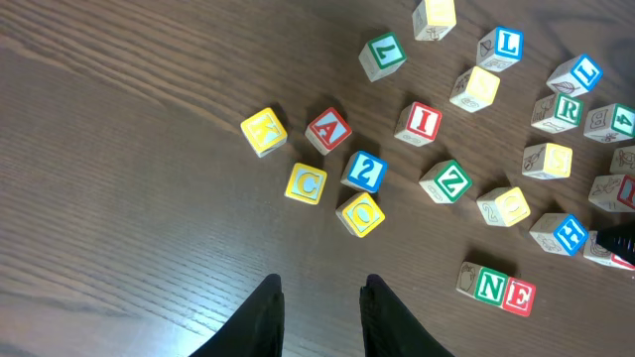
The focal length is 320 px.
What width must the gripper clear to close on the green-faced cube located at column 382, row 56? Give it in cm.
3.9

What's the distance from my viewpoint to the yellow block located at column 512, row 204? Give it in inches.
12.0

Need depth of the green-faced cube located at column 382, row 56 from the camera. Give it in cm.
29.7

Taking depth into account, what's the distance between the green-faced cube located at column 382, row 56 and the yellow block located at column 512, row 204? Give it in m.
0.187

